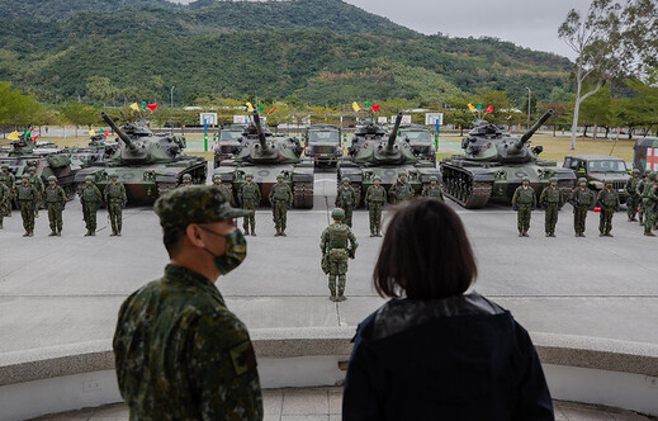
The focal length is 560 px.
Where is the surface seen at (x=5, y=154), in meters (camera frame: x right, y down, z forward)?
(-13.10, -2.29, 22.29)

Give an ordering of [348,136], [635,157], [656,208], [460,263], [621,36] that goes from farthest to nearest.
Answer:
[348,136] > [621,36] > [635,157] > [656,208] > [460,263]

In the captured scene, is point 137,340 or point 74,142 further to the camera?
point 74,142

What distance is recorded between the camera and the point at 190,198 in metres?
2.15

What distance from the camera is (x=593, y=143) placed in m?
50.3

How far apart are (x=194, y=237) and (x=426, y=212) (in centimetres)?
89

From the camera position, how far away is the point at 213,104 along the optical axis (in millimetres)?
69951

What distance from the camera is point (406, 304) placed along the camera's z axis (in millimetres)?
2026

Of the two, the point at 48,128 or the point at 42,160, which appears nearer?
the point at 42,160

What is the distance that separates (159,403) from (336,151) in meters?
26.2

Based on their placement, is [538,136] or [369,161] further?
[538,136]

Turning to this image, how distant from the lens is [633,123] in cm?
4972

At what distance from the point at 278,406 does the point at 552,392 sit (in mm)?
2550

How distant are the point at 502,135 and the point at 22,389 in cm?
1839

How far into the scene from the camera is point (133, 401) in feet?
7.07

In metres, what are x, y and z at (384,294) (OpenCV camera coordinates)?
(0.22, 0.33, 2.20)

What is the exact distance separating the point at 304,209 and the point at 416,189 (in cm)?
360

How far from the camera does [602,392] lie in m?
5.17

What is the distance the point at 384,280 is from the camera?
2118 millimetres

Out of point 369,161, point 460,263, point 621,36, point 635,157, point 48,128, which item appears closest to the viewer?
point 460,263

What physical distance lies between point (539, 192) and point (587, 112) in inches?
1651

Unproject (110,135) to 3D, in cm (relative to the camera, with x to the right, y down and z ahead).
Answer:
(-2418, -837, 6117)

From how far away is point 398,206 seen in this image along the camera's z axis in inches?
86.4
